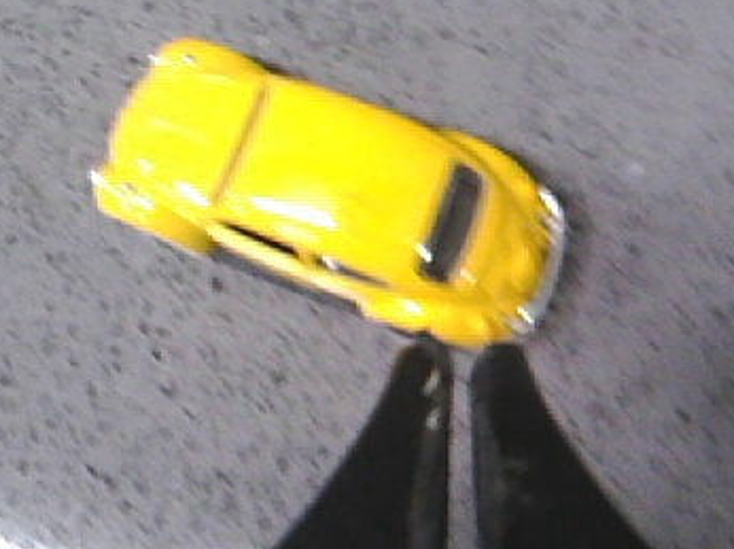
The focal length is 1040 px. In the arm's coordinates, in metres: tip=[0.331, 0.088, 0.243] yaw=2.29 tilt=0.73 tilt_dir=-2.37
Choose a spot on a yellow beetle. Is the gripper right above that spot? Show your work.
Yellow beetle: pixel (412, 221)
Spot straight below the gripper: (486, 480)
Gap right in the picture ≈ -0.013 m
Gap up in the picture ≈ 0.051 m
Picture right, in the arm's axes = (cos(yaw), sin(yaw)) = (cos(2.29), sin(2.29)) = (-0.659, 0.752)
Picture up, in the arm's axes = (-sin(yaw), cos(yaw)) = (-0.752, -0.659)
Move = gap right × picture right + gap up × picture up = -0.013 × (-0.659, 0.752) + 0.051 × (-0.752, -0.659) = (-0.030, -0.043) m
Target = tip + move = (0.331, 0.088) + (-0.030, -0.043) = (0.301, 0.045) m
Distance to move = √((-0.030)² + (-0.043)²) = 0.052 m
Lined up (within 0.02 m)? 0.052 ≥ 0.02, so no
